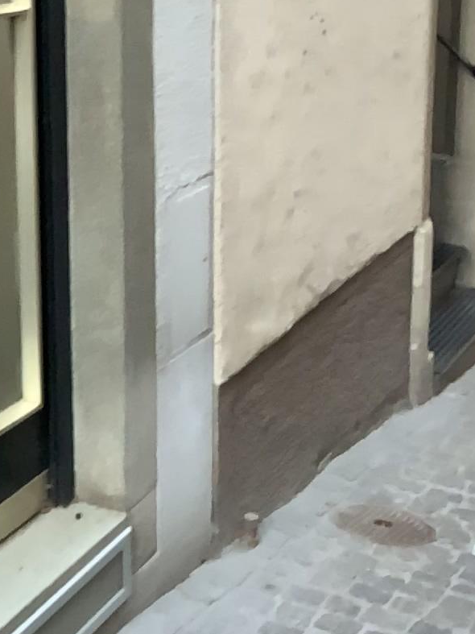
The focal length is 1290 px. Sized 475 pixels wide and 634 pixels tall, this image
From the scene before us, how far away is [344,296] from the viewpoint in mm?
4019

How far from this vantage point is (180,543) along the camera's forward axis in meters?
3.21

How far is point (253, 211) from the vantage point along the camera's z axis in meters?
3.23

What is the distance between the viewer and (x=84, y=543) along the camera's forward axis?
283 cm

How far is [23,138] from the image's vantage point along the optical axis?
8.65 ft

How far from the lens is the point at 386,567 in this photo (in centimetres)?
345

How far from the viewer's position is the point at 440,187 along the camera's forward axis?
4749 mm

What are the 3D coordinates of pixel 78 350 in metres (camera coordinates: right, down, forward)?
(-0.35, 0.07, 2.84)

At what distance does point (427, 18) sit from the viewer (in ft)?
14.6

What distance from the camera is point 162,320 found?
2913 millimetres
